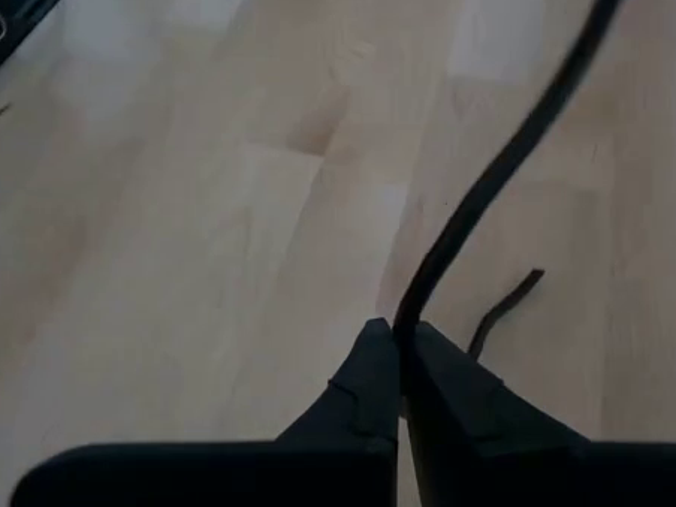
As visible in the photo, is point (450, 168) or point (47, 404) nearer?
point (47, 404)

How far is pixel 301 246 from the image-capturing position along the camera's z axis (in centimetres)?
20.6

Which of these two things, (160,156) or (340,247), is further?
(160,156)

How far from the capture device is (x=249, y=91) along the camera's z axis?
0.255 metres

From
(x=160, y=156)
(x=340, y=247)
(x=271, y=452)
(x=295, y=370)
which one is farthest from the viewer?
(x=160, y=156)

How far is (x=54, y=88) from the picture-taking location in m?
0.269

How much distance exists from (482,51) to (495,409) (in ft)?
0.771

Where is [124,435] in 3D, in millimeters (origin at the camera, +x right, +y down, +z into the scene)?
(-76, 65, 174)

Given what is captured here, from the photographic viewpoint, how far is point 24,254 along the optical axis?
216 mm

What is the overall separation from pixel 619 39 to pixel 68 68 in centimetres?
30.0

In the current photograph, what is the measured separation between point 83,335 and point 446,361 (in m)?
0.165

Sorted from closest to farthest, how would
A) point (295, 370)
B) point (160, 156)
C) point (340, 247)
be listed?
point (295, 370)
point (340, 247)
point (160, 156)

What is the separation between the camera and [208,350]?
187mm

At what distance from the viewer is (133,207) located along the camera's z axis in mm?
224

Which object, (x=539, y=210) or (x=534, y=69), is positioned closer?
(x=539, y=210)

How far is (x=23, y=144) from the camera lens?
0.820 ft

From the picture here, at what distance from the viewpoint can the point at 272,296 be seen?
0.195 metres

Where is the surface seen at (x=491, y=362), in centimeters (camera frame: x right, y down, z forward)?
(5.6, 4.0, 17.5)

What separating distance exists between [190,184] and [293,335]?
9.1 cm

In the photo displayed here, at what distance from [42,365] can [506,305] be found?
0.180 metres

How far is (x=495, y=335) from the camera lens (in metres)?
0.179

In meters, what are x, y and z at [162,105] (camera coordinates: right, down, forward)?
(-0.090, -0.076, 0.255)

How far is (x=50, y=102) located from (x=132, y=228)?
10.3 centimetres
